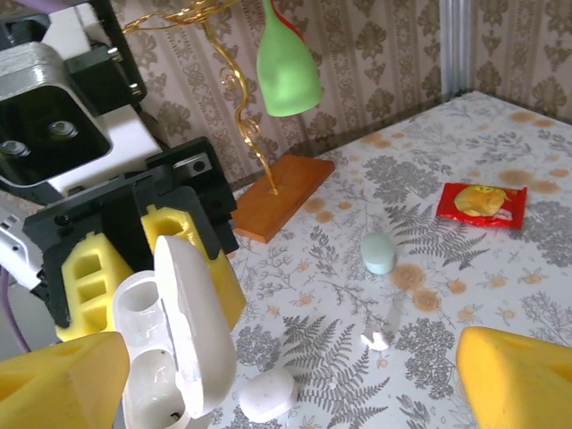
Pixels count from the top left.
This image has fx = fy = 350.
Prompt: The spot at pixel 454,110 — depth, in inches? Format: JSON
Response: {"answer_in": 27.7}

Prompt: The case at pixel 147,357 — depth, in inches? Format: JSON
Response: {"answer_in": 4.3}

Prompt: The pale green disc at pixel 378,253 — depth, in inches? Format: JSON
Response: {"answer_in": 17.3}

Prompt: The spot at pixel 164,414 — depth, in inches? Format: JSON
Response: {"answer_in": 4.0}

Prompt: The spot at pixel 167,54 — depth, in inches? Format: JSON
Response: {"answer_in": 24.1}

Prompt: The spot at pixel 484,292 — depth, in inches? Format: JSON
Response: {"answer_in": 15.3}

